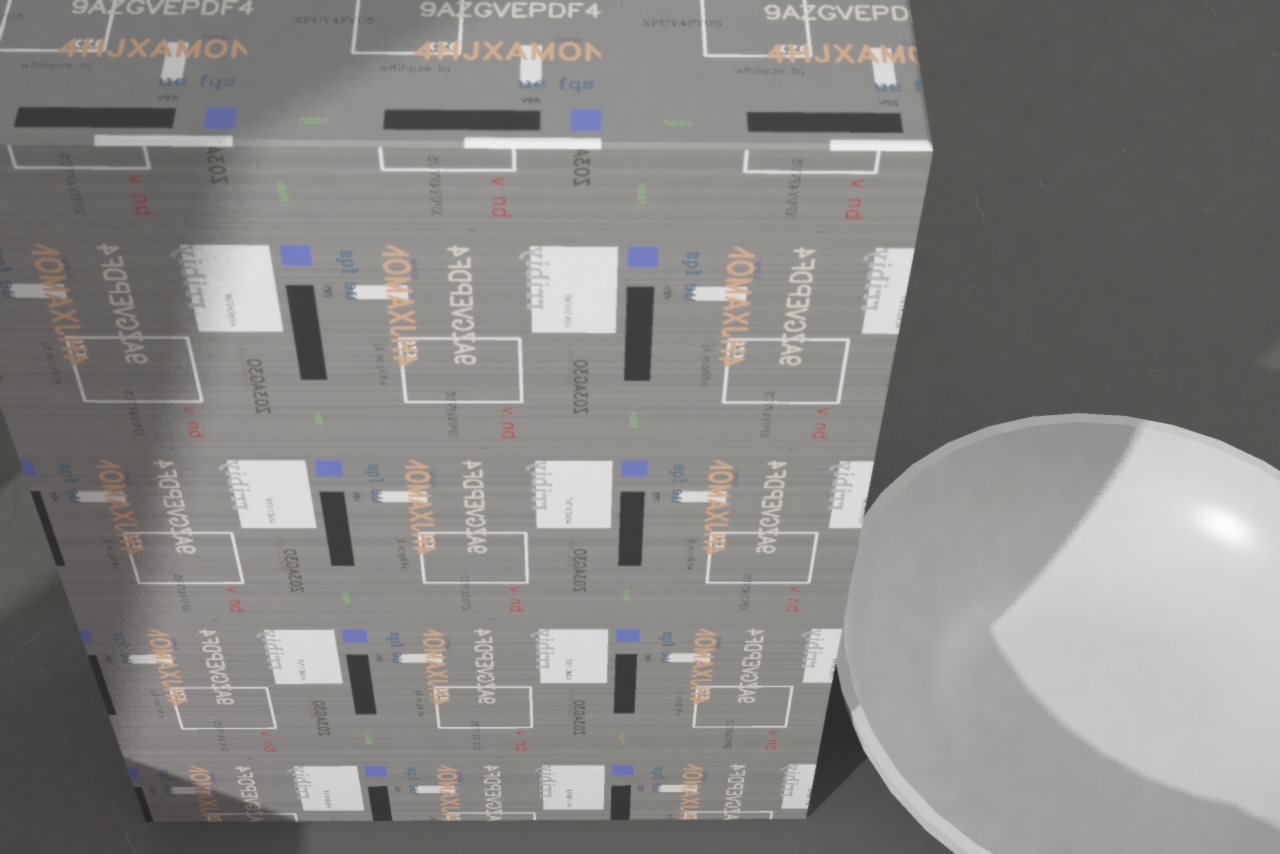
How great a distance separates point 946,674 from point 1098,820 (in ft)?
0.175

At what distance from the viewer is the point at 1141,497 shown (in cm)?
53.6

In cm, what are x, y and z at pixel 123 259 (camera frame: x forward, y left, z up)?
(33.5, 8.7, 2.8)

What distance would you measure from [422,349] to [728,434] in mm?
61

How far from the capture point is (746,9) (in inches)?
13.34

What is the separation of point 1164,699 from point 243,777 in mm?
234

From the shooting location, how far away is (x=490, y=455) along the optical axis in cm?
37.8

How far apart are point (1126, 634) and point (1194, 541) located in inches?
1.26

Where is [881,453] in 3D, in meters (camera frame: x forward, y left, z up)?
(0.568, -0.069, -0.008)

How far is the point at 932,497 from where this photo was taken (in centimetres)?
52.4

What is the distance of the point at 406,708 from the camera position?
0.449 m

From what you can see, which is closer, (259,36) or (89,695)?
(259,36)

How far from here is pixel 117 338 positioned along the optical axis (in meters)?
0.350

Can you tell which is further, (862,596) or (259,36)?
(862,596)

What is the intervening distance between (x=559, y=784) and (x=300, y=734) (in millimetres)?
64

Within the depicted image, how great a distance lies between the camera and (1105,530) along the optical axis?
0.538 meters

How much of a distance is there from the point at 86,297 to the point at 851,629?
8.90 inches

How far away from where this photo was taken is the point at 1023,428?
0.527m

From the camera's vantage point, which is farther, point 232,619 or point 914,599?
point 914,599

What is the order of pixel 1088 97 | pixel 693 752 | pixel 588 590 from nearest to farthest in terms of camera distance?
pixel 588 590, pixel 693 752, pixel 1088 97

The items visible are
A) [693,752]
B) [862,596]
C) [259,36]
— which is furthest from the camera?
[862,596]

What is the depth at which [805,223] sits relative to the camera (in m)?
0.331

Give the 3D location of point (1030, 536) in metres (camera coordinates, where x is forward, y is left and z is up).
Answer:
(0.537, -0.105, -0.030)
